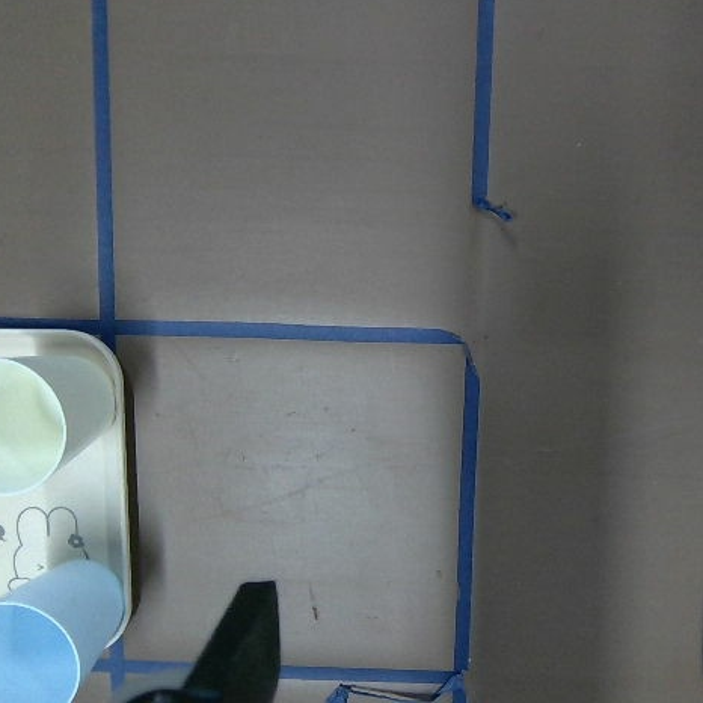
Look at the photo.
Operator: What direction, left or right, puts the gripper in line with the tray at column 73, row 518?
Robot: Left
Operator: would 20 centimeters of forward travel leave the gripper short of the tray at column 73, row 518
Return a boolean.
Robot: True
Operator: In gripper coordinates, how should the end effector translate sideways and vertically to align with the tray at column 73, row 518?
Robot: 26.9 centimeters left, 9.7 centimeters down
